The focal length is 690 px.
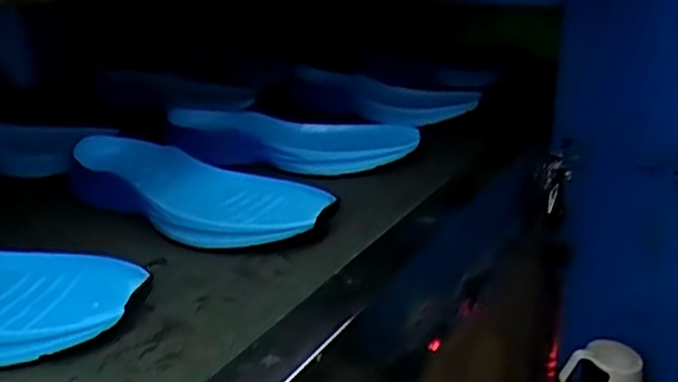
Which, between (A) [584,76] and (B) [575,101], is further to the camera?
(B) [575,101]

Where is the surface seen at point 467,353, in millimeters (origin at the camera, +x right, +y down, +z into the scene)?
(114, 145, 615)

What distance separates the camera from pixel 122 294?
1.396 ft

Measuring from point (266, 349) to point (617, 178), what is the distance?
1.652ft

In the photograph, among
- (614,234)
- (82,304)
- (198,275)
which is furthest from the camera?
(614,234)

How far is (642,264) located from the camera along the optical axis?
2.769 feet

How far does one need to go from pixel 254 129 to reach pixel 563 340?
480mm

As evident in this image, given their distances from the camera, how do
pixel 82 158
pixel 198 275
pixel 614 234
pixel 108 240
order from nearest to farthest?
pixel 198 275, pixel 108 240, pixel 82 158, pixel 614 234

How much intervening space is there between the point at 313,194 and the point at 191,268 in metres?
0.12

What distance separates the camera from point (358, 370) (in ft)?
3.47

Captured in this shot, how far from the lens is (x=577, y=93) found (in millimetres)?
656

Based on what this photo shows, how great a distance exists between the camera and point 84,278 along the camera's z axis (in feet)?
1.48

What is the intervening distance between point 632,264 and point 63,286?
67.3cm

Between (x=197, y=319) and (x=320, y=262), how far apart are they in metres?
0.11

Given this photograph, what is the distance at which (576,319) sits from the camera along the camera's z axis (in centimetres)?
86.1

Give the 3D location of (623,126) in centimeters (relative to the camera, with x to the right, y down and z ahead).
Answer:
(26.7, -6.1, 64.7)

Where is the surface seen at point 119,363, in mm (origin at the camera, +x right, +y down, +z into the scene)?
(-127, 100, 398)

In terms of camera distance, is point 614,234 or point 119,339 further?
point 614,234

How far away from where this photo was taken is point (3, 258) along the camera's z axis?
479mm

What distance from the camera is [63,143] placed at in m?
0.67

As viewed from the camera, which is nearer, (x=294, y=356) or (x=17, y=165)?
(x=294, y=356)

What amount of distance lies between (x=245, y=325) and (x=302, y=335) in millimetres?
43

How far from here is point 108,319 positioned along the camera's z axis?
0.40 meters
